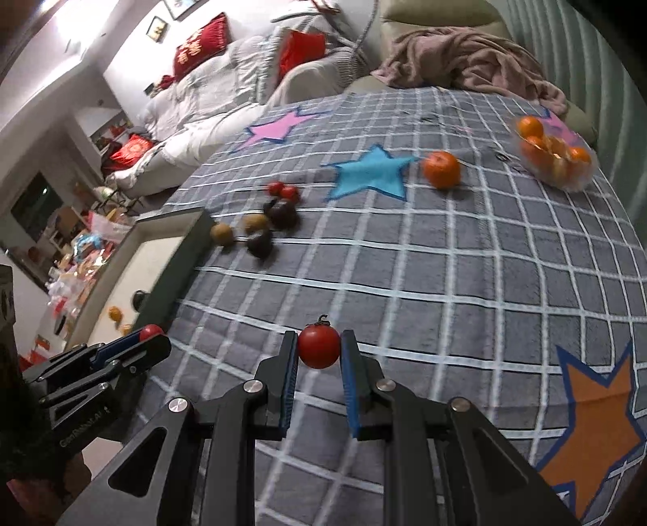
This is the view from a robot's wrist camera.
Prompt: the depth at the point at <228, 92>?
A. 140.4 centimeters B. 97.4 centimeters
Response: A. 140.4 centimeters

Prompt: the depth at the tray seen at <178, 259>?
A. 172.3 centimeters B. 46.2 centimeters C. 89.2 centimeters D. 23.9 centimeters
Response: D. 23.9 centimeters

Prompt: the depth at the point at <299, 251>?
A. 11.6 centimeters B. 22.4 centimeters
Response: B. 22.4 centimeters

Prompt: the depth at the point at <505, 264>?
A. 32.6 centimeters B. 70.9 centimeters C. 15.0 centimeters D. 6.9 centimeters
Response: C. 15.0 centimeters

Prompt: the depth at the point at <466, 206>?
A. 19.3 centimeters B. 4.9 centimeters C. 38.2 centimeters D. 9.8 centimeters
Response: A. 19.3 centimeters

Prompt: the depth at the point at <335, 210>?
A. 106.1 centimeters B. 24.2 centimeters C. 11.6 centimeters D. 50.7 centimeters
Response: B. 24.2 centimeters

